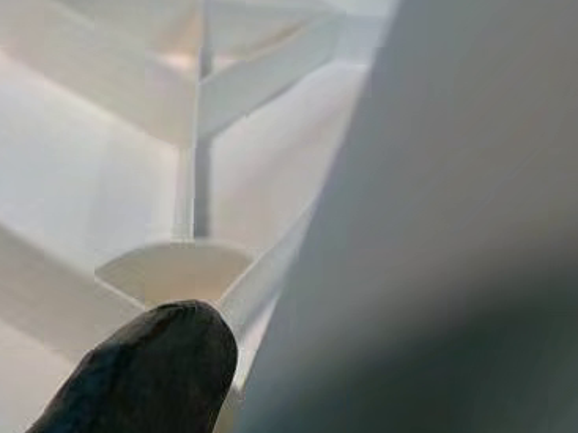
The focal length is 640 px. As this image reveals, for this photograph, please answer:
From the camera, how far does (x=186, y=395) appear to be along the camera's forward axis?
0.277ft

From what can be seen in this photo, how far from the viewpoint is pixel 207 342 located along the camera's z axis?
0.306 ft

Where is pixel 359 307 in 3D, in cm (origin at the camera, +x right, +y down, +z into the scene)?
(0.6, 0.8, 5.5)

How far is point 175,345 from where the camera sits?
8.4cm

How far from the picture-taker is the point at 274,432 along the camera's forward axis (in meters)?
0.066

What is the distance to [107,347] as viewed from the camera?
0.076 meters

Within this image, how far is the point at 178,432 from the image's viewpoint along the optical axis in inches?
3.19

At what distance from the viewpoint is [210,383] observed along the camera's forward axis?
0.303 ft

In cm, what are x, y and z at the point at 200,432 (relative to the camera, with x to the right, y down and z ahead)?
(-1.2, 2.9, 8.7)

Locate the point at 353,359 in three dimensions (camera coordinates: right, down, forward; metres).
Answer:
(0.006, 0.013, 0.057)

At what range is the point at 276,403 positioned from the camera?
65 mm

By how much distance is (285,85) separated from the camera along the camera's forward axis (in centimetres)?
32.2
